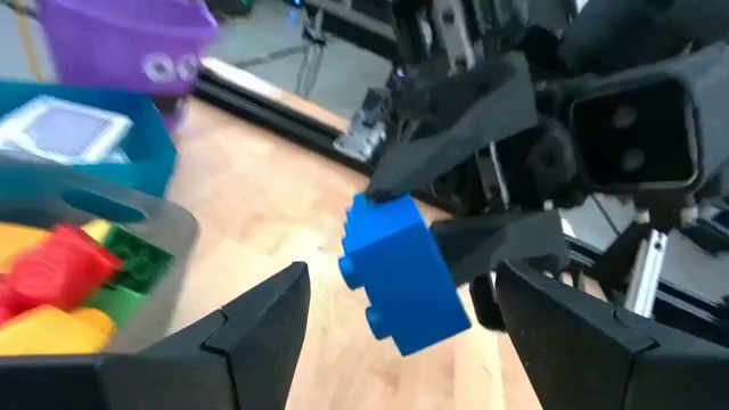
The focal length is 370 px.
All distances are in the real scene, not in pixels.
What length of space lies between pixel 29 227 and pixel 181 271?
0.111 m

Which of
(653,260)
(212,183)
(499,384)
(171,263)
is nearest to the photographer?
(171,263)

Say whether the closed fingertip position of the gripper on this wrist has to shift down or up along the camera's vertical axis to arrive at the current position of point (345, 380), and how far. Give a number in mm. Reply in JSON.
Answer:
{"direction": "down", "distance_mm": 108}

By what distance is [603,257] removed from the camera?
536mm

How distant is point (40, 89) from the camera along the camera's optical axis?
313mm

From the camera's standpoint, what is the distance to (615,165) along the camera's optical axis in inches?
5.95

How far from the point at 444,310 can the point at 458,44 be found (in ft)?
0.381

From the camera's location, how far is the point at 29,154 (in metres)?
0.234

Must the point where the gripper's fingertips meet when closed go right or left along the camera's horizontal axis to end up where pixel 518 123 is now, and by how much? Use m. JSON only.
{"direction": "right", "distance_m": 0.047}

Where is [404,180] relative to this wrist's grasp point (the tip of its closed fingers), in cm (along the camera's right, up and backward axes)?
(0.2, 2.8, -1.0)

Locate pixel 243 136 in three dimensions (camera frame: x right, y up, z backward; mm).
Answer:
(-171, 101, -506)

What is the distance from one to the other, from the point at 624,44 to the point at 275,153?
0.407 m

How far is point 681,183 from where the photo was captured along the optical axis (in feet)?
0.447

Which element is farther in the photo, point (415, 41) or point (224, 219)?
point (224, 219)

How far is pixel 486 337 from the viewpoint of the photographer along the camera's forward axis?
0.362m

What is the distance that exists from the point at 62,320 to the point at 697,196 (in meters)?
0.261

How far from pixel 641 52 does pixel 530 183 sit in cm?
9.4

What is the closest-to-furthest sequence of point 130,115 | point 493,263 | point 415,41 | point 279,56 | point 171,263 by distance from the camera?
point 493,263 → point 415,41 → point 171,263 → point 130,115 → point 279,56

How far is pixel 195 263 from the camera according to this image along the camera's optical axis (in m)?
0.307

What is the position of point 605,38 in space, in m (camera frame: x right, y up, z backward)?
(0.122, 0.088, -0.187)

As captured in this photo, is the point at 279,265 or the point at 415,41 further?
the point at 279,265

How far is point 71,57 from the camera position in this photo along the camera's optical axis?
1.107 feet

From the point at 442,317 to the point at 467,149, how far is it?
63mm

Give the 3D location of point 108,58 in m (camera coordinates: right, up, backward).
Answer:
(-0.238, 0.138, -0.335)

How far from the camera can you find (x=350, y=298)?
339 millimetres

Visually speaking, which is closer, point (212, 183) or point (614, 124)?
point (614, 124)

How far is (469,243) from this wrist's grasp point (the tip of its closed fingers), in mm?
45
